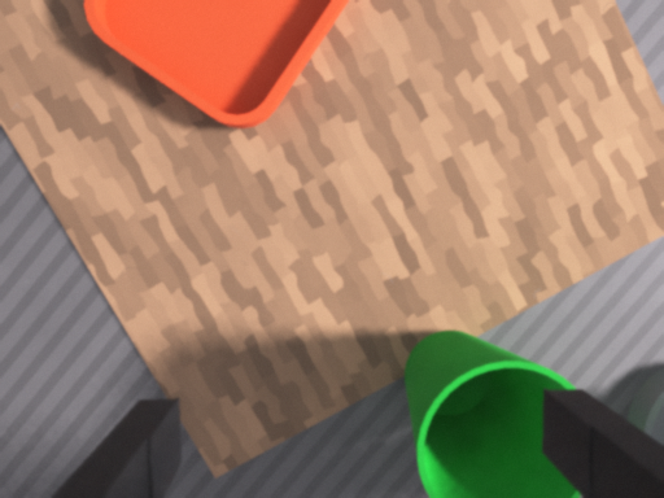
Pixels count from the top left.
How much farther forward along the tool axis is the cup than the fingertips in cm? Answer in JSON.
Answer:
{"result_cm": 21}
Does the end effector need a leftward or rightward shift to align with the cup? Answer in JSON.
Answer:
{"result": "right"}
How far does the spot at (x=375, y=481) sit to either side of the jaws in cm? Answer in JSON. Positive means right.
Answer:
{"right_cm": 3}
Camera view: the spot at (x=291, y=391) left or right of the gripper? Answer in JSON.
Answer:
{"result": "left"}
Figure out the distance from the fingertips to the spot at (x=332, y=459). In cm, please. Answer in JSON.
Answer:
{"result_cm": 26}
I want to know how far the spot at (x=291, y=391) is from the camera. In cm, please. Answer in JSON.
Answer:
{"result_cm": 36}
